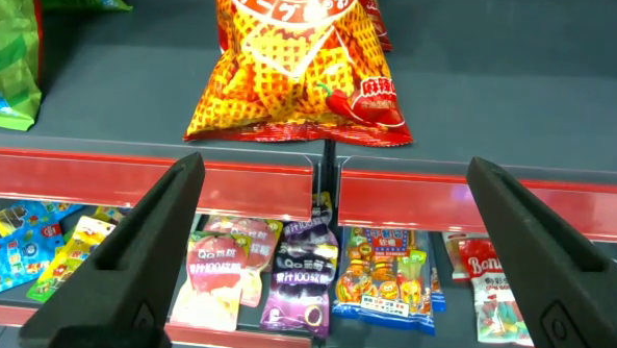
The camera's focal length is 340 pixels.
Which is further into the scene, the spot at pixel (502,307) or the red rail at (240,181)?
the spot at pixel (502,307)

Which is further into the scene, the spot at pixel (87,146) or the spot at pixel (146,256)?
the spot at pixel (87,146)

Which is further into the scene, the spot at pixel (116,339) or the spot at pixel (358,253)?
the spot at pixel (358,253)

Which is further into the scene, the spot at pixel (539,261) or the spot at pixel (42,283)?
the spot at pixel (42,283)

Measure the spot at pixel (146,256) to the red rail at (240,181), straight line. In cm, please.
15.5 centimeters

